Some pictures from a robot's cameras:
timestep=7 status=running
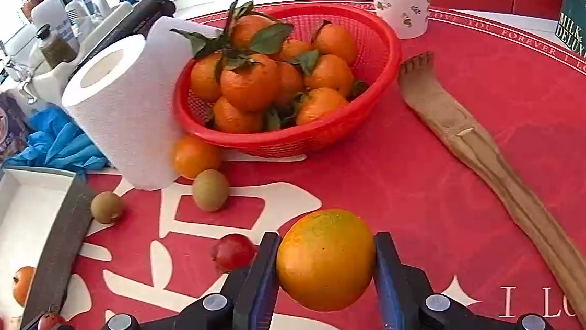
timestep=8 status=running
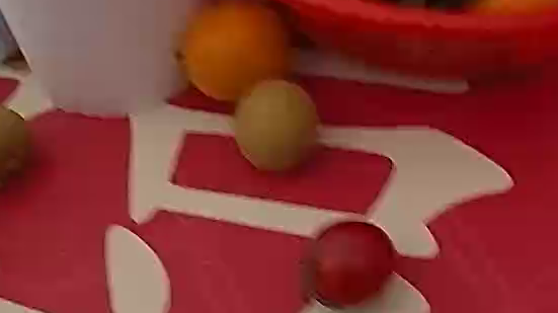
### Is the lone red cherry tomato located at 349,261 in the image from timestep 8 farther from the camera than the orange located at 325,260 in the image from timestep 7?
yes

